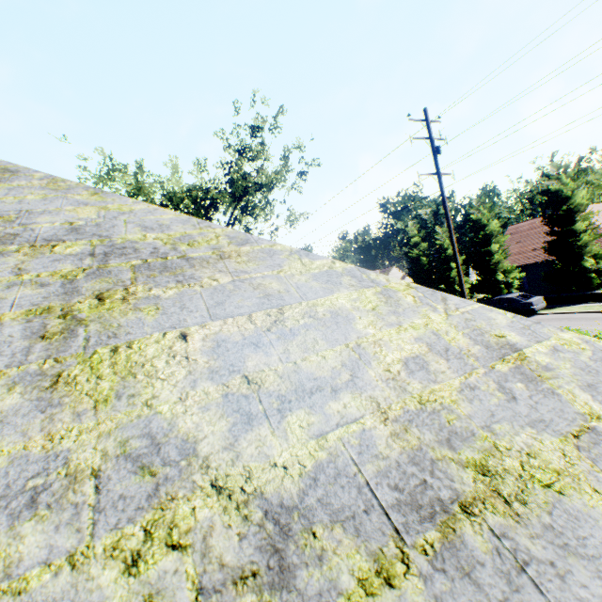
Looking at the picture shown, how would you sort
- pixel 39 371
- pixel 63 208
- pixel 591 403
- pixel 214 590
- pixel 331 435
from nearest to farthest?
pixel 214 590, pixel 331 435, pixel 39 371, pixel 591 403, pixel 63 208

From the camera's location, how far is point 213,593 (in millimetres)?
677

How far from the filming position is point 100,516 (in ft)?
2.53

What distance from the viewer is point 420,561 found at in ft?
2.48

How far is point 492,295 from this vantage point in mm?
27750

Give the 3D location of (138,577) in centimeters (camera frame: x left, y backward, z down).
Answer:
(37, -69, 63)

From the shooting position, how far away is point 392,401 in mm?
1145

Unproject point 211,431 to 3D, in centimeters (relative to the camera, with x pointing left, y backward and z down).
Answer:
(29, -98, 43)

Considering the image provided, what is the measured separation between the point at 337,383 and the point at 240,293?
29.2 inches

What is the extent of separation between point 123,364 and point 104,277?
70 cm

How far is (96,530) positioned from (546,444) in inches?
55.2

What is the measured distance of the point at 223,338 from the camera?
4.39ft

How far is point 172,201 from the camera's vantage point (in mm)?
25453

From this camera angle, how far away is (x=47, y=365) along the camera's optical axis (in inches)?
44.6

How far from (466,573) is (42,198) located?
340 centimetres

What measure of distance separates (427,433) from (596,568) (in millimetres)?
481

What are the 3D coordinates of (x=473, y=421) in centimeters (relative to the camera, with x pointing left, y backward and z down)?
(-63, -110, 44)

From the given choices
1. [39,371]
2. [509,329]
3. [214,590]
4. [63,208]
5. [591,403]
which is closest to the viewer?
[214,590]

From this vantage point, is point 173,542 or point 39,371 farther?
point 39,371

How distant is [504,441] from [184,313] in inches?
55.0

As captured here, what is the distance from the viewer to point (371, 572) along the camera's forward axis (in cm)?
73

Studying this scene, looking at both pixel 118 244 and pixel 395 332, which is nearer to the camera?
pixel 395 332

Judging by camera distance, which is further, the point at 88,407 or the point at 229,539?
the point at 88,407
